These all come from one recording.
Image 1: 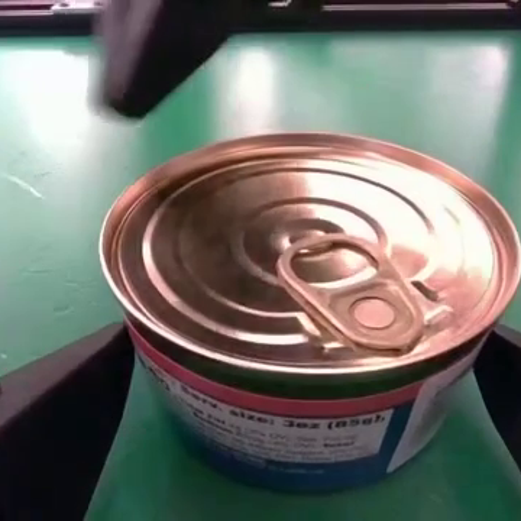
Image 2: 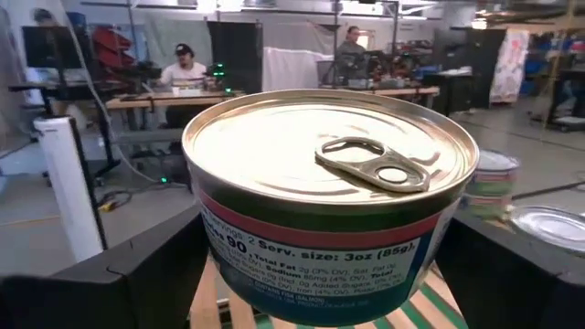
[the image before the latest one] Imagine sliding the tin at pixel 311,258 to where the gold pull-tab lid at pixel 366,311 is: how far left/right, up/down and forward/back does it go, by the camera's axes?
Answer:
Right 0.008 metres, down 0.009 metres, back 0.011 metres.
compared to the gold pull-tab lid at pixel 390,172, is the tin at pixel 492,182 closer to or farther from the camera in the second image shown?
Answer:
Farther.
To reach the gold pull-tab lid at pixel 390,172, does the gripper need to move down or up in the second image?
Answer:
Up.
